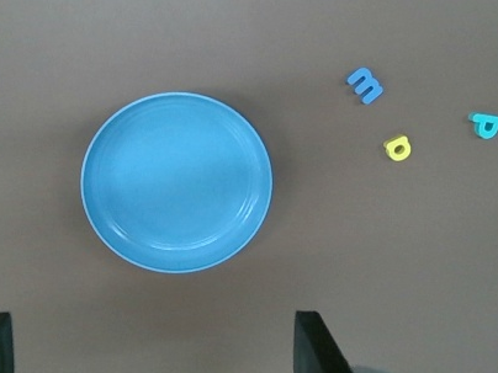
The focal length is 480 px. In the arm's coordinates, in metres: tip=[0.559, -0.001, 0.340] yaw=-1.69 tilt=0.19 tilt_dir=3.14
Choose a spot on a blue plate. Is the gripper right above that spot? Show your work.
Blue plate: pixel (175, 182)
Going straight down, the gripper lands at: (167, 112)
Gap right in the image ≈ 0.007 m
Gap up in the image ≈ -0.077 m
Image right, in the arm's axes = (cos(yaw), sin(yaw)) = (cos(-1.69), sin(-1.69)) = (-0.119, -0.993)
Image up, in the arm's axes = (-sin(yaw), cos(yaw)) = (0.993, -0.119)
Move = gap right * image right + gap up * image up = 0.007 * (-0.119, -0.993) + (-0.077) * (0.993, -0.119) = (-0.077, 0.002) m
Target = tip + move = (0.559, -0.001) + (-0.077, 0.002) = (0.482, 0.001) m
Length of the move = sqrt((-0.077)^2 + 0.002^2) = 0.077 m
Lined up (within 0.02 m)? 0.077 >= 0.02, so no
